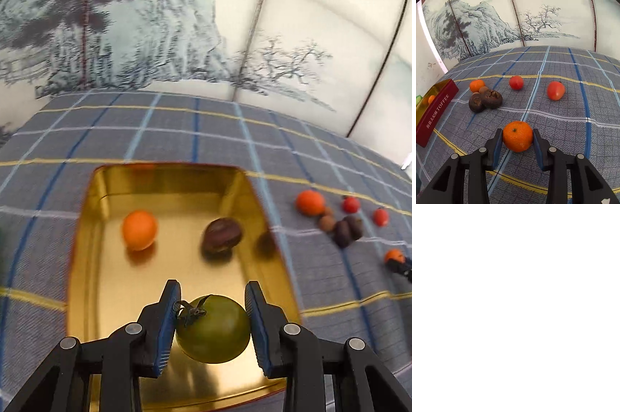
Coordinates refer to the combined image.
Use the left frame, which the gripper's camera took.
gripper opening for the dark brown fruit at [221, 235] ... 4 cm
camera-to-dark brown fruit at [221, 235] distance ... 22 cm
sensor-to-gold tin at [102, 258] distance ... 21 cm
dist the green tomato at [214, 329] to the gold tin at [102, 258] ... 16 cm
